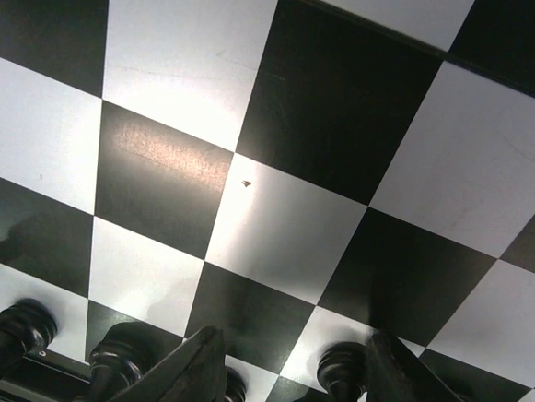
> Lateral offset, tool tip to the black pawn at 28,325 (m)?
Left: 0.085 metres.
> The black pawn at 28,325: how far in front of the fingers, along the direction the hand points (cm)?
~1.4 centimetres.
